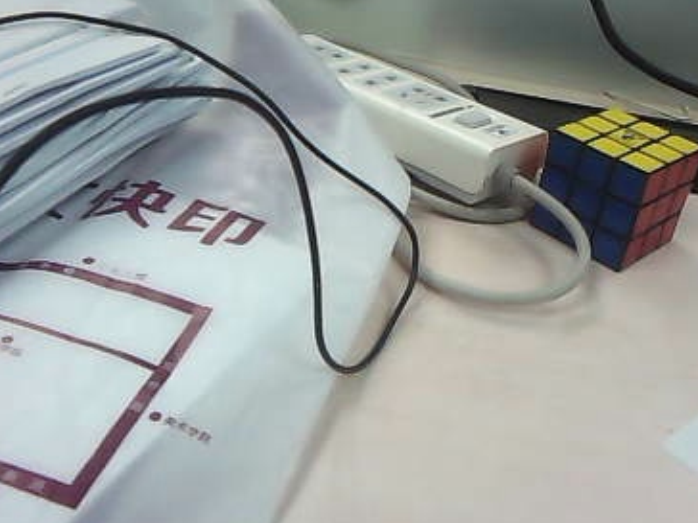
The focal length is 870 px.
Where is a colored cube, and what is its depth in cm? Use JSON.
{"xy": [618, 169], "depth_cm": 42.1}
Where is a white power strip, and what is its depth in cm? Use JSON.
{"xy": [465, 148], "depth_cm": 44.7}
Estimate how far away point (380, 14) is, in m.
0.655
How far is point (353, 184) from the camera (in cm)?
40.0
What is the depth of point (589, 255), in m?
0.418
